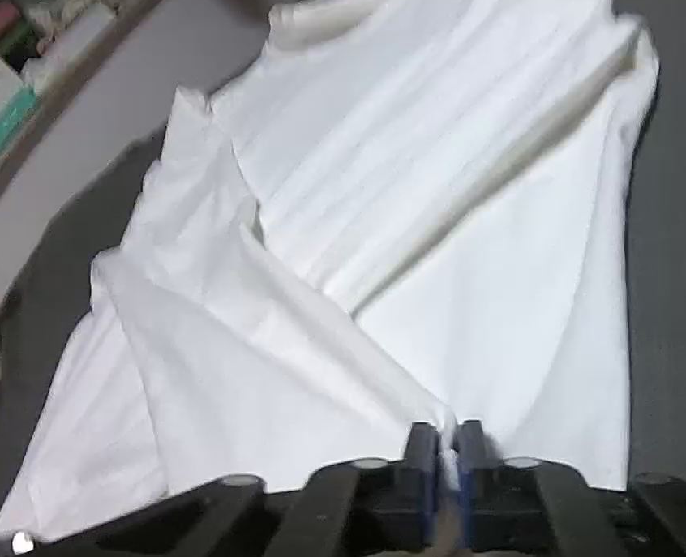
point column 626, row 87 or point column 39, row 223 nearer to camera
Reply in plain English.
In the depth comparison of point column 626, row 87 and point column 39, row 223, the closer one is point column 626, row 87.

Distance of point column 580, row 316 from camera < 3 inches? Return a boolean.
False

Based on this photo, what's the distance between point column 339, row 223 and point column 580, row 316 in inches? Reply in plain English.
The 3D distance between point column 339, row 223 and point column 580, row 316 comes to 5.1 inches.

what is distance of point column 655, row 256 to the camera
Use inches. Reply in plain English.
Point column 655, row 256 lies at roughly 6.3 inches from the camera.

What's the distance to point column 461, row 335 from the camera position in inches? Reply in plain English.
Relative to the camera, point column 461, row 335 sits at a depth of 7.5 inches.

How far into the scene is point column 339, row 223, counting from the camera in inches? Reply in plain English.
From where the picture was taken, point column 339, row 223 is about 10.5 inches away.

